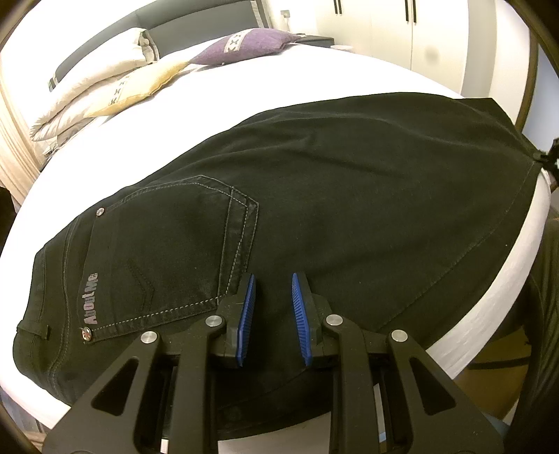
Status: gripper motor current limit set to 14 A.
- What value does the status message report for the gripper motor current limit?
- The gripper motor current limit is set to 14 A.
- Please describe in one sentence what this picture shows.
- A pair of dark trousers lies spread across a white bed, with pillows at the far end and a gripper in the foreground.
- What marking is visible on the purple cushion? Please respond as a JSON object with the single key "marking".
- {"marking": "pale motif"}
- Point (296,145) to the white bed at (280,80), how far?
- about 43.6cm
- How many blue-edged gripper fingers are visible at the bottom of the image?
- Two fingers
